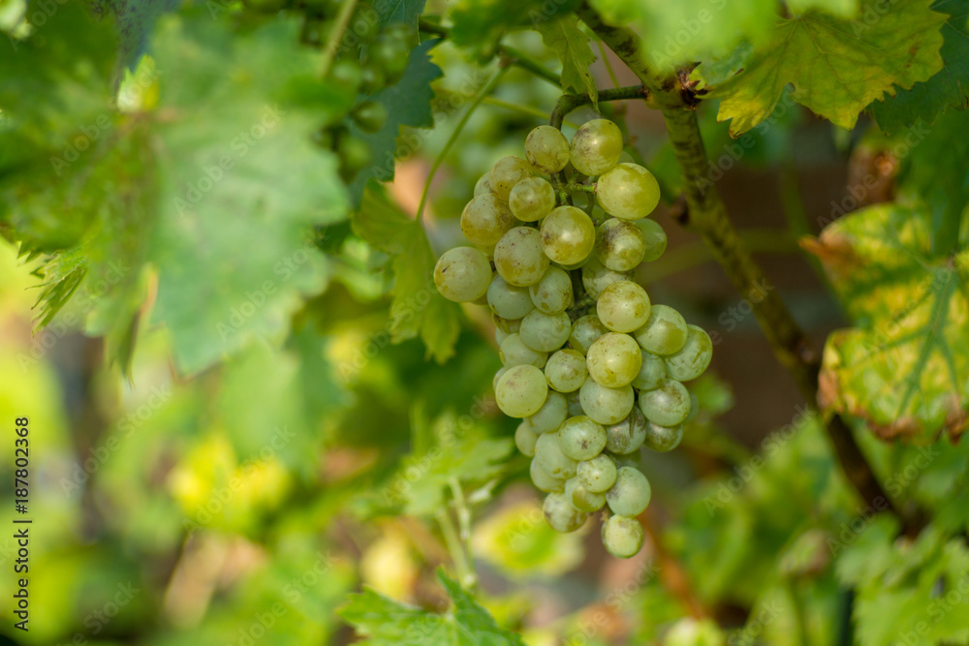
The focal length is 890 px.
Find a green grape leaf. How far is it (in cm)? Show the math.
Location: (238, 184)
Endpoints: (230, 353), (241, 33)
Size in pixels = sqrt((241 - 230)^2 + (353 - 33)^2) = 320 px
Physical size: about 7.4 cm
Depth = focal length * physical size / size in pixels = 890 * 7.4 / 320 = 20.6 cm
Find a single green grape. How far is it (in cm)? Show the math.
Location: (628, 192)
Endpoints: (596, 187), (659, 196)
Size in pixels = sqrt((659 - 596)^2 + (196 - 187)^2) = 64 px
Physical size: about 1.7 cm
Depth = focal length * physical size / size in pixels = 890 * 1.7 / 64 = 23.6 cm
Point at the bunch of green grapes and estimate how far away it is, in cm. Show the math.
Location: (578, 321)
Endpoints: (543, 127), (624, 557)
Size in pixels = sqrt((624 - 543)^2 + (557 - 127)^2) = 438 px
Physical size: about 12.1 cm
Depth = focal length * physical size / size in pixels = 890 * 12.1 / 438 = 24.6 cm
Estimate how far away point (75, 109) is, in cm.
22.0
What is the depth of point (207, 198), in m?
0.207
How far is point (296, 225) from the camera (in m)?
0.205
